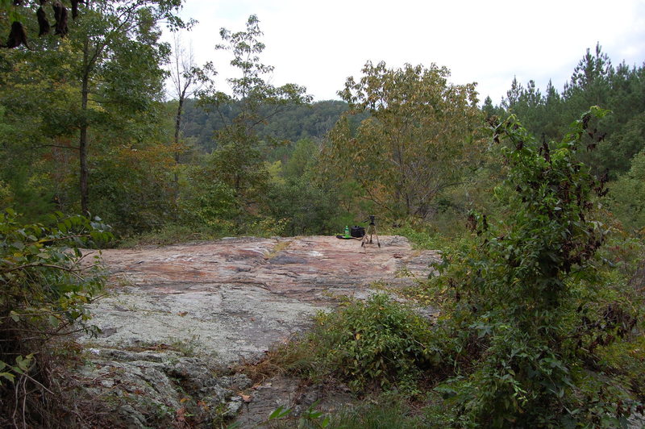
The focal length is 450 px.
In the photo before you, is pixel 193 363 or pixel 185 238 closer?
pixel 193 363

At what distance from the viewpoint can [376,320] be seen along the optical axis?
3977 millimetres

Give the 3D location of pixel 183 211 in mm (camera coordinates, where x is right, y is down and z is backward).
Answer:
(-3671, -74, -11805)

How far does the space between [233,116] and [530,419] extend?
15.0 meters

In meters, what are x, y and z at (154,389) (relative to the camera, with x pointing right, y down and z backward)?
(-1.03, 1.07, -2.73)

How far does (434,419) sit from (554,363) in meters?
0.87

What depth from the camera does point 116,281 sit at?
18.5 ft

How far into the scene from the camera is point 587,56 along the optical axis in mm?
23797

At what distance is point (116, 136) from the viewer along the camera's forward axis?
1255 centimetres

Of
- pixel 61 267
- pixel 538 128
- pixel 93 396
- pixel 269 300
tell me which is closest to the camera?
pixel 61 267

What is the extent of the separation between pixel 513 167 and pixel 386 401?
184cm

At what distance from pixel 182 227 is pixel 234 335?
23.5ft

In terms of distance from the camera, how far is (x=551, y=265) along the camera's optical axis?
2480mm

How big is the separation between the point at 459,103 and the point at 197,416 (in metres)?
13.2

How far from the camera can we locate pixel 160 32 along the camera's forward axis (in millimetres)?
12578

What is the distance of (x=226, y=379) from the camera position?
3266 millimetres

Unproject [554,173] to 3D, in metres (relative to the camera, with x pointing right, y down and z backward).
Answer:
(1.31, -0.23, -2.52)

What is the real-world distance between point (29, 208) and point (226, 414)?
8790 millimetres

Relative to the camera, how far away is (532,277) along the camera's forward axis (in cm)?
255

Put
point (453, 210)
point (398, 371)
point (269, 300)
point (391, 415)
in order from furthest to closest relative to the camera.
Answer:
point (453, 210), point (269, 300), point (398, 371), point (391, 415)

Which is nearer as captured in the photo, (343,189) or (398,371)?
(398,371)

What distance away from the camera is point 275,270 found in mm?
7090

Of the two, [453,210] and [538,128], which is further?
[538,128]
